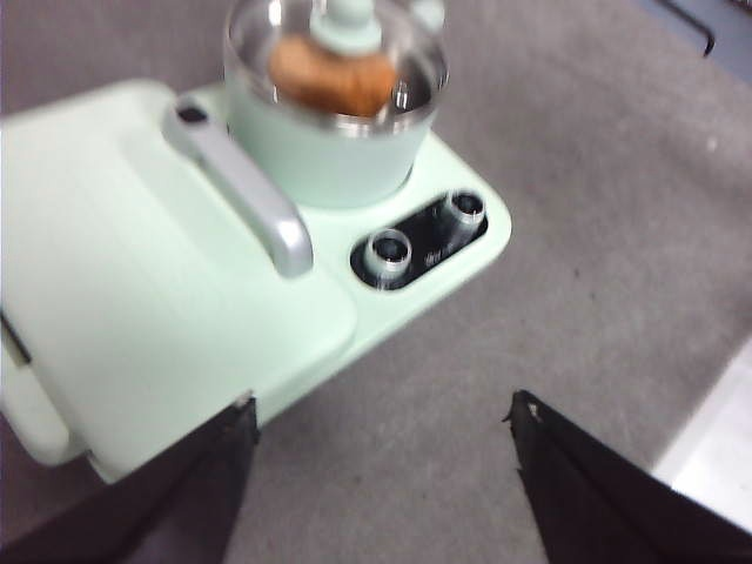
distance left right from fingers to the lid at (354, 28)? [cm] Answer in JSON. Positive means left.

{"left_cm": 2.1}

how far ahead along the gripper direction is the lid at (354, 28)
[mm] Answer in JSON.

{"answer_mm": 286}

